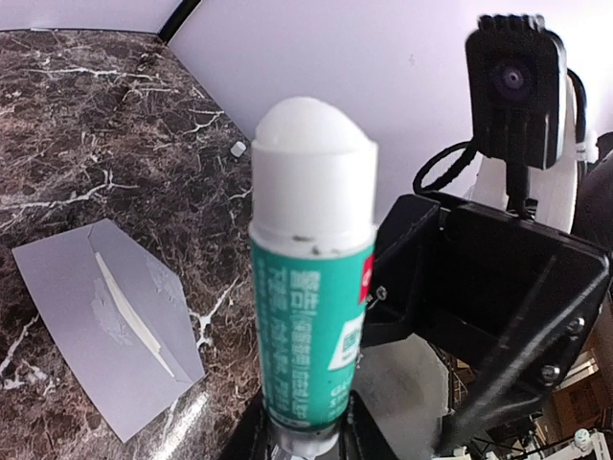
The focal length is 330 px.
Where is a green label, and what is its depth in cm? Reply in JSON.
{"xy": [309, 299], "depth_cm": 5.5}
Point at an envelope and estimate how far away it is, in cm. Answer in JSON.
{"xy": [111, 306], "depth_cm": 30.3}
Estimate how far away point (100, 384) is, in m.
0.250
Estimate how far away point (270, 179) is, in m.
0.050
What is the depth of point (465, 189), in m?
0.647
